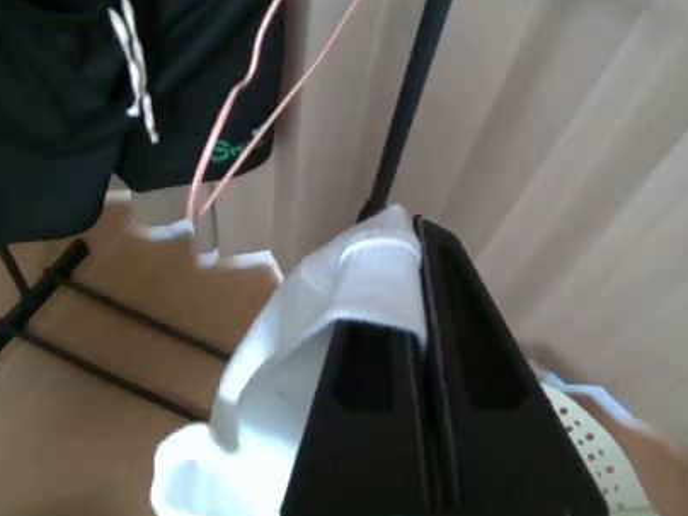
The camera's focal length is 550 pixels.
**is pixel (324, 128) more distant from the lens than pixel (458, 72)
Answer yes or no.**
Yes

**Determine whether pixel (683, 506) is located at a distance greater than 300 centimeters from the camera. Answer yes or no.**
No

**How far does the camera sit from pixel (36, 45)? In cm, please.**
It's roughly 59.4 centimeters from the lens.

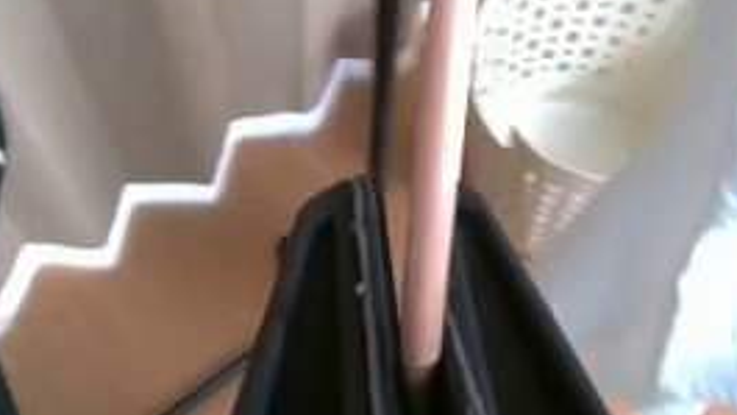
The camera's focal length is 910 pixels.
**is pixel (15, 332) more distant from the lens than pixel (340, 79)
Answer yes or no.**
No

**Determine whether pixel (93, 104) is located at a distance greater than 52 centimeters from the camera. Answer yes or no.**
Yes

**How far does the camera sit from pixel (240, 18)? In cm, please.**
It's roughly 133.7 centimeters from the lens.

